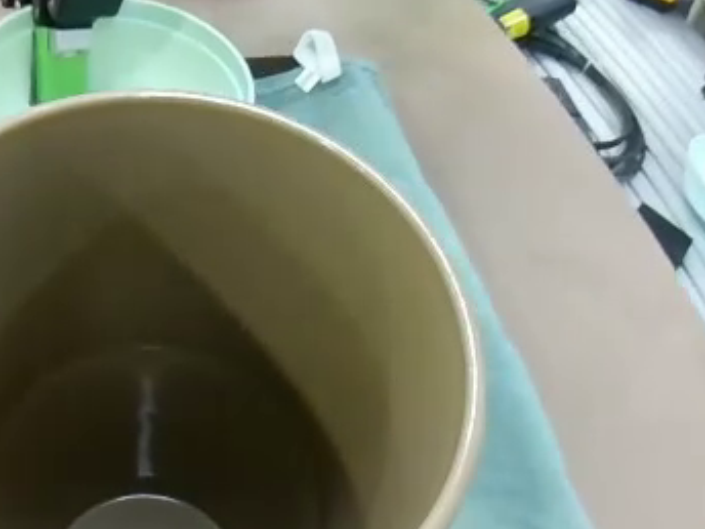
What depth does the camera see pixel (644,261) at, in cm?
Its depth is about 40 centimeters.
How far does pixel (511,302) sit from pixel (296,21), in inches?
Roughly 10 inches in a straight line.
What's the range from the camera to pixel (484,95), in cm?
It's roughly 47 centimeters from the lens.
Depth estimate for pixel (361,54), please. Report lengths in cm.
Estimated at 48 centimeters.
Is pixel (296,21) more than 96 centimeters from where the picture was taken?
no
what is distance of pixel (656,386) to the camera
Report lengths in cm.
Pixel (656,386) sits about 35 centimeters away.
